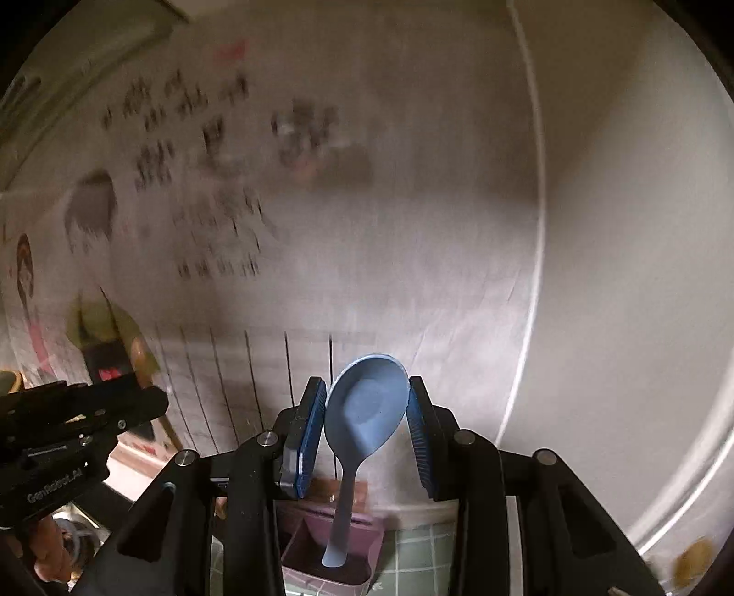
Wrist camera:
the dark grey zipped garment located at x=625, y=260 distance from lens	No dark grey zipped garment in view
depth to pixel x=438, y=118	185 mm
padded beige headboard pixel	Can't see any padded beige headboard
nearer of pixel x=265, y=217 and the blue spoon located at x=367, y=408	The blue spoon located at x=367, y=408
